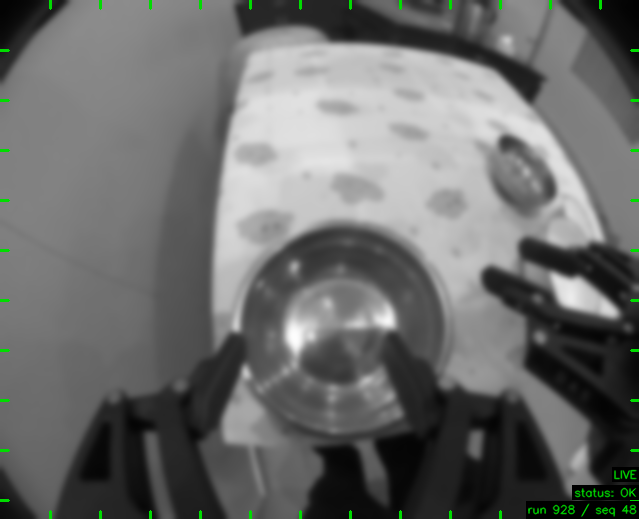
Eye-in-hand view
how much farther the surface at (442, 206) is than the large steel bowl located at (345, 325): 39 mm
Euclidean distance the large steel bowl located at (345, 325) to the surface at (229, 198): 213 mm
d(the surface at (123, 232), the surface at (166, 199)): 209 mm
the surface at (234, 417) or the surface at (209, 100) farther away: the surface at (209, 100)
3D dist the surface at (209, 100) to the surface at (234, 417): 1198 mm
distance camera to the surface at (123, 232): 379 mm
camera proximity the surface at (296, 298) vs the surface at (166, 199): the surface at (296, 298)
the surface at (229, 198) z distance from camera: 296 mm
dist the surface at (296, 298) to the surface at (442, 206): 216 mm
